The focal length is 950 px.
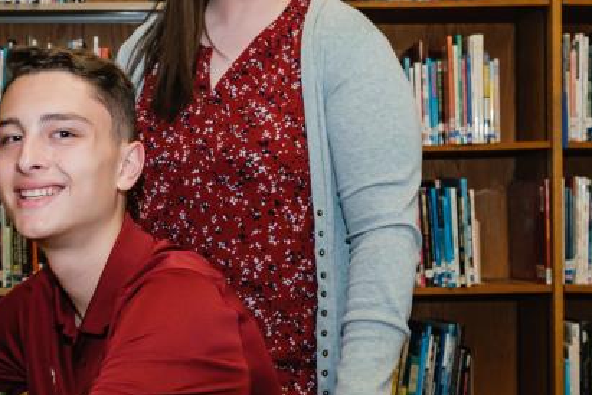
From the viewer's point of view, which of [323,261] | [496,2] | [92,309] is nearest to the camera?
[92,309]

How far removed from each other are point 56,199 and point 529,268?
2278 millimetres

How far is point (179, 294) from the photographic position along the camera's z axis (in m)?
1.07

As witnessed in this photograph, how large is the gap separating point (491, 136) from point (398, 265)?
5.83 ft

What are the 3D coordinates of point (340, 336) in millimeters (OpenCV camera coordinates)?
(64, 208, 1456)

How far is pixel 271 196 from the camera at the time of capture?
1.50 meters

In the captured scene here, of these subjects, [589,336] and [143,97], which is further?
[589,336]

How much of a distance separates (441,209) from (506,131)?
534 mm

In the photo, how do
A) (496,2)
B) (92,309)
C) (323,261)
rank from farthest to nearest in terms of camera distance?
(496,2) → (323,261) → (92,309)

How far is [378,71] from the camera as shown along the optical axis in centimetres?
146

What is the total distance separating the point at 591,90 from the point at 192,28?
1905mm

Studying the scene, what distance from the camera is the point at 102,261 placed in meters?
1.21

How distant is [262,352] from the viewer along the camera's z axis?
1133 mm

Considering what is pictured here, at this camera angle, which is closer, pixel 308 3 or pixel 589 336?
pixel 308 3

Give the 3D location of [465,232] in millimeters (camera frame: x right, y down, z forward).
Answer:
(513, 107, 3054)

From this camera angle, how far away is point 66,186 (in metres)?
1.18

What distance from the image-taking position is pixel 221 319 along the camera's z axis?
3.50 feet

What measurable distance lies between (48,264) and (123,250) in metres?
0.13

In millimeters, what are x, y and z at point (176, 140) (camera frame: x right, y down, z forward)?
(-192, -91, 1515)

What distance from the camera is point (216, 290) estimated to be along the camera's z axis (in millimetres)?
1119

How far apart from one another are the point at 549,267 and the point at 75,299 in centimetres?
212

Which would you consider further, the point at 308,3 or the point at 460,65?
the point at 460,65

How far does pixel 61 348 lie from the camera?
120cm
